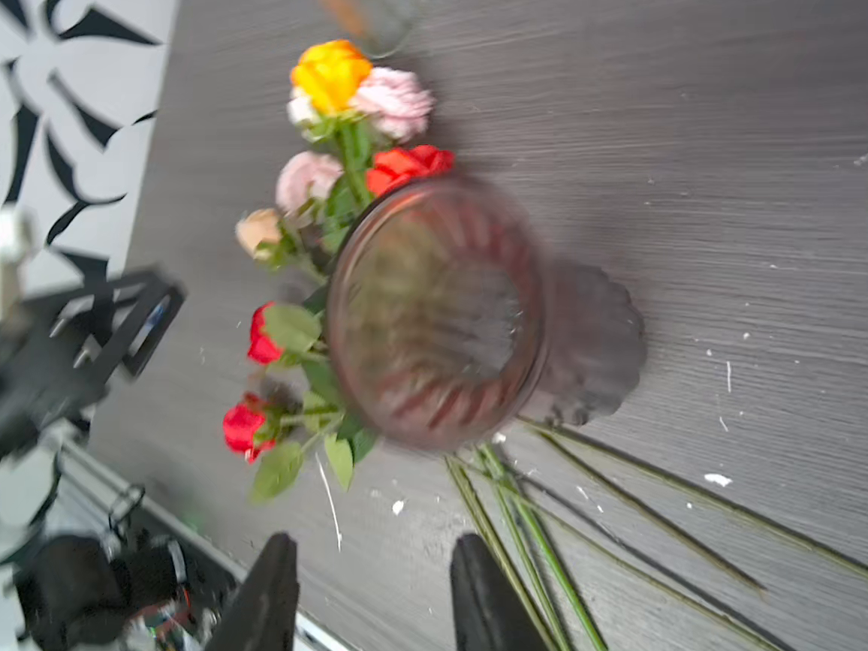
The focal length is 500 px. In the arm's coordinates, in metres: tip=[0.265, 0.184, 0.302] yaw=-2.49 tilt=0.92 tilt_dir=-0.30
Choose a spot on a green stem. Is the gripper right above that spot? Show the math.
Green stem: pixel (646, 468)
Where the gripper would land: (652, 443)
Error right in the picture ≈ -0.005 m
Error up in the picture ≈ -0.014 m
Picture right, in the arm's axes = (cos(yaw), sin(yaw)) = (cos(-2.49), sin(-2.49)) = (-0.795, -0.606)
Picture up, in the arm's axes = (-sin(yaw), cos(yaw)) = (0.606, -0.795)
Move = error right · picture right + error up · picture up = -0.005 · (-0.795, -0.606) + (-0.014) · (0.606, -0.795) = (-0.005, 0.014) m
New position = tip + move = (0.265, 0.184) + (-0.005, 0.014) = (0.260, 0.198) m
Distance to move = √((-0.005)² + 0.014²) = 0.015 m
Lined up (within 0.02 m)? 0.015 < 0.02, so yes
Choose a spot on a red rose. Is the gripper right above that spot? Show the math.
Red rose: pixel (266, 353)
Where the gripper would land: (652, 443)
Error right in the picture ≈ -0.309 m
Error up in the picture ≈ 0.066 m
Picture right, in the arm's axes = (cos(yaw), sin(yaw)) = (cos(-2.49), sin(-2.49)) = (-0.795, -0.606)
Picture up, in the arm's axes = (-sin(yaw), cos(yaw)) = (0.606, -0.795)
Move = error right · picture right + error up · picture up = -0.309 · (-0.795, -0.606) + 0.066 · (0.606, -0.795) = (0.286, 0.135) m
New position = tip + move = (0.265, 0.184) + (0.286, 0.135) = (0.551, 0.319) m
Distance to move = √(0.286² + 0.135²) = 0.316 m
Lined up (within 0.02 m)? 0.316 ≥ 0.02, so no
